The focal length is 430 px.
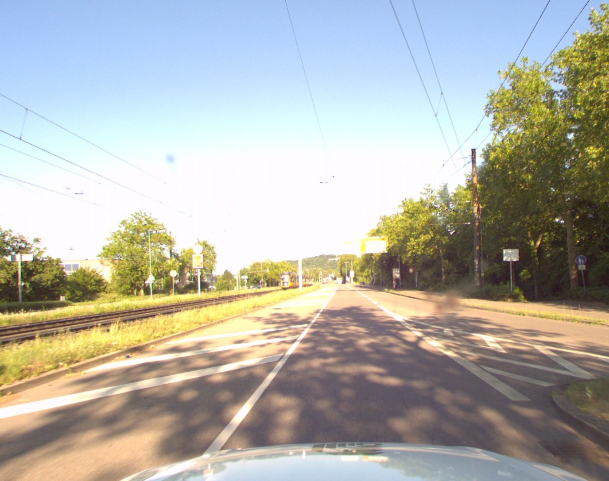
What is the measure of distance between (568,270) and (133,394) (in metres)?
34.8

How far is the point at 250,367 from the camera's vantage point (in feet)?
25.1

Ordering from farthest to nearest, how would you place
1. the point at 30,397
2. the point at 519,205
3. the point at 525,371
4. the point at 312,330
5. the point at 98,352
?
the point at 519,205 > the point at 312,330 > the point at 98,352 > the point at 525,371 > the point at 30,397

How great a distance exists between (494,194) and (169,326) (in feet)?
102

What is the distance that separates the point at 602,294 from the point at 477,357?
68.1ft

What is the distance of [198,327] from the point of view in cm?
1394

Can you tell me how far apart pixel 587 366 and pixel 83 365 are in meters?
8.95

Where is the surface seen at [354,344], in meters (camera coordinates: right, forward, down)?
(1.25, 10.00, 2.47)

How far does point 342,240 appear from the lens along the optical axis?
57866 millimetres

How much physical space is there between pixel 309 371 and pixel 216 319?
965 centimetres

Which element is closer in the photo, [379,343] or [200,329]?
[379,343]

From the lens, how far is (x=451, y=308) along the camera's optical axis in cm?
2246

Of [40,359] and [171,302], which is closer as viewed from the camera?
[40,359]

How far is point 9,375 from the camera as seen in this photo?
6551mm

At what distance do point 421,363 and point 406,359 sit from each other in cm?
38

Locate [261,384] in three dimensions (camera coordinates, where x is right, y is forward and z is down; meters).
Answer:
(-0.62, 6.42, 2.17)

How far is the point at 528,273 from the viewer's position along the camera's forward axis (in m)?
43.8

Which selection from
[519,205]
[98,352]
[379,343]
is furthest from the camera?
[519,205]

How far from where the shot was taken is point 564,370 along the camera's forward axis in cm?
673

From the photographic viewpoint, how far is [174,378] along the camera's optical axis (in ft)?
22.9

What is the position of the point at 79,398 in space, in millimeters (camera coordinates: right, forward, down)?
(-3018, 5955, 2128)

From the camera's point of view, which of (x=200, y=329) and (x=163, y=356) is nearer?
(x=163, y=356)

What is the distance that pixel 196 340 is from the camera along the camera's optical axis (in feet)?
38.6
